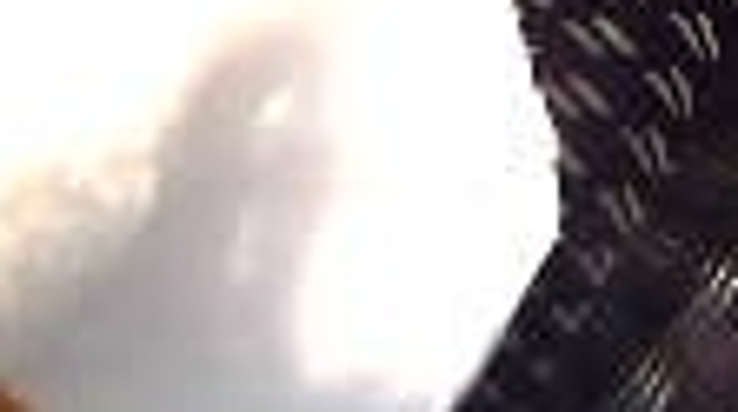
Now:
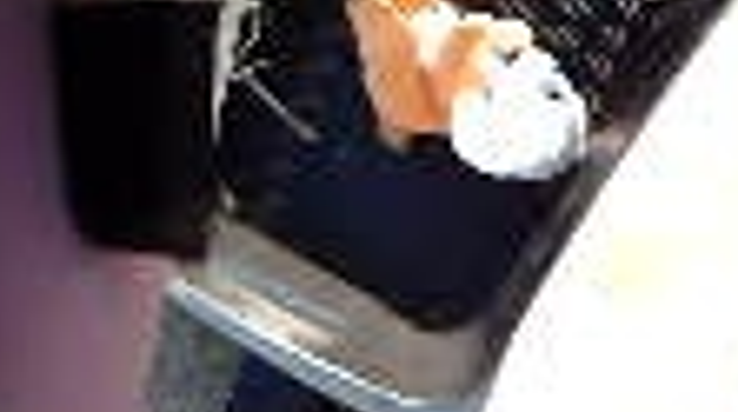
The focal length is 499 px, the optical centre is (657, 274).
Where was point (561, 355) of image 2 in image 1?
out of view
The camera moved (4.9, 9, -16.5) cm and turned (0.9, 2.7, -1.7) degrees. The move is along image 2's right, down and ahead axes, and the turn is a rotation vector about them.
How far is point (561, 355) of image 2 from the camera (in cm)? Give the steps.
Match in image 1: out of view, so can't triangulate
Depth by eye ≈ 46.2 cm
